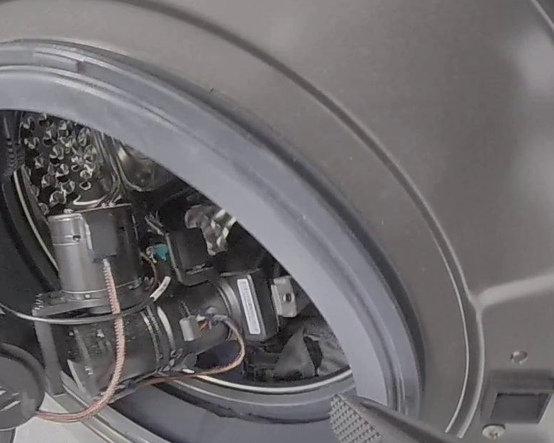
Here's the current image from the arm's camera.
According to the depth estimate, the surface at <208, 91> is 82 millimetres from the camera.
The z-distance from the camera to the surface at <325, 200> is 92 millimetres.
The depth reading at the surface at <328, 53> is 70 millimetres.
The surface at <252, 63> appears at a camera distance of 76 millimetres.
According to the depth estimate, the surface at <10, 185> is 237 millimetres from the camera.
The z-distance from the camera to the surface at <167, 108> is 84 millimetres.
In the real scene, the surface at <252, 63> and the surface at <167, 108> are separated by 24 millimetres, point to point.
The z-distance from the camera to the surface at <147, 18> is 75 millimetres.
